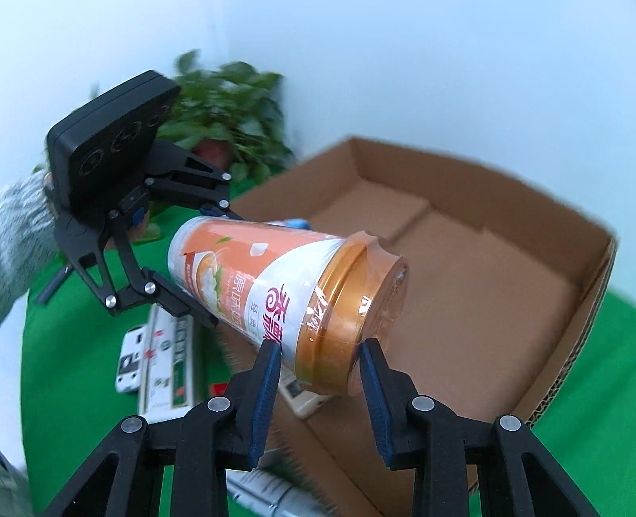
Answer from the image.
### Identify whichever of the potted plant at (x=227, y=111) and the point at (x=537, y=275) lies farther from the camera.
The potted plant at (x=227, y=111).

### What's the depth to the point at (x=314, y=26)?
466 mm.

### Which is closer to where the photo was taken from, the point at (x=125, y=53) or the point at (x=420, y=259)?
The point at (x=420, y=259).

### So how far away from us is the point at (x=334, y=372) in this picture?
98 mm.

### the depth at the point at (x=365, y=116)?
523 mm.

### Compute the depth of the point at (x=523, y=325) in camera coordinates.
226 mm.

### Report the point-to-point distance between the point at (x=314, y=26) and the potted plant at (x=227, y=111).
281 mm.

